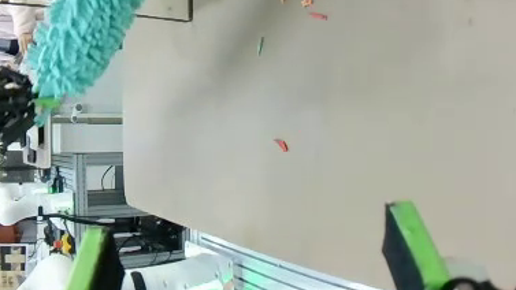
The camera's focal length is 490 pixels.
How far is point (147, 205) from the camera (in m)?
1.07
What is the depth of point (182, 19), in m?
0.93
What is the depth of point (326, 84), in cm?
57.3
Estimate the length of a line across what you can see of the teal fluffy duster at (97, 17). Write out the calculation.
Actual size ≈ 9.8 cm
Opposite edges: (52, 3), (128, 27)
Size in the image = √((128 - 52)² + (27 - 3)²) = 80 px
